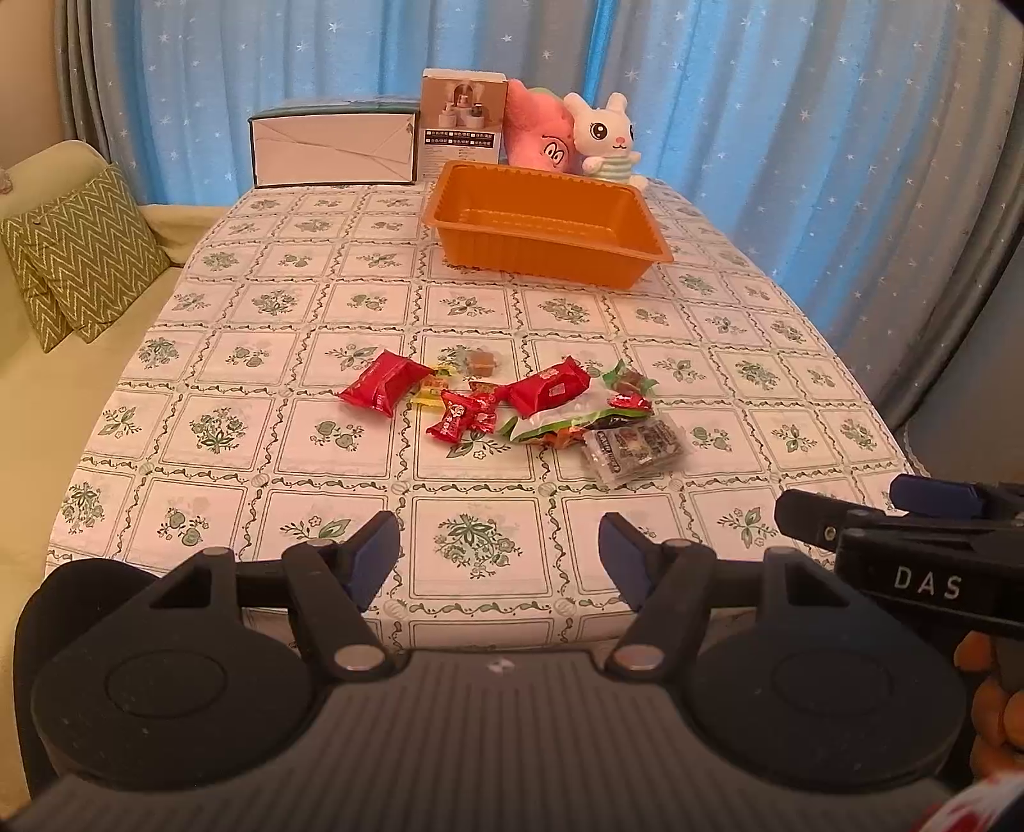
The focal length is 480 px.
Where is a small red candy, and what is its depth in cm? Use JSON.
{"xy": [460, 408], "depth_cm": 35.0}
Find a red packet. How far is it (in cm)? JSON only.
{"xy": [389, 377], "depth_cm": 35.3}
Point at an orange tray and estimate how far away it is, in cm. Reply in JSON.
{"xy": [588, 223], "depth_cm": 64.5}
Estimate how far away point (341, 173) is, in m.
0.679
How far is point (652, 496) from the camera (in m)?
0.337
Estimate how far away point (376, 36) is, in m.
0.803
